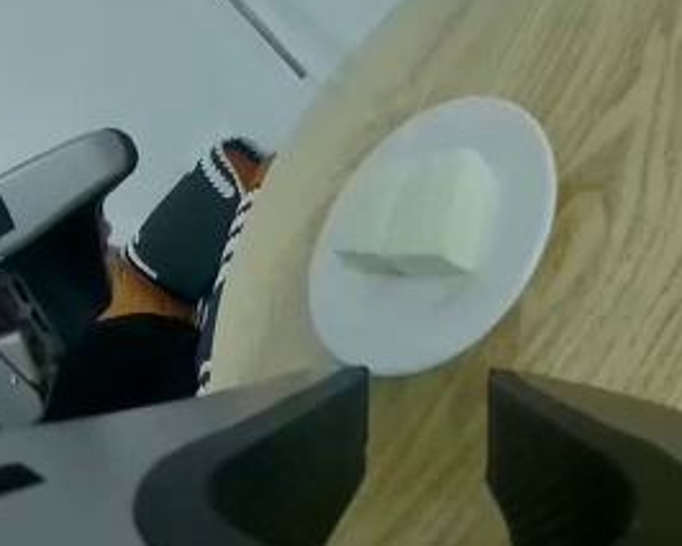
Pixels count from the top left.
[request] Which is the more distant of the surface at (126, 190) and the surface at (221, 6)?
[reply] surface at (126, 190)
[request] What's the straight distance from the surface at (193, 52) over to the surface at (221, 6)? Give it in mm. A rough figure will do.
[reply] 127
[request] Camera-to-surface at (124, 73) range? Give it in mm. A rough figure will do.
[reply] 793
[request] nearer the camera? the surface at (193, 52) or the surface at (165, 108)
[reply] surface at (193, 52)
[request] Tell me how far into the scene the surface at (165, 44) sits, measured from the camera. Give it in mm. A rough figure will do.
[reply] 732
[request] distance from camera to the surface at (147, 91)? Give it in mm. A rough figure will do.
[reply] 830
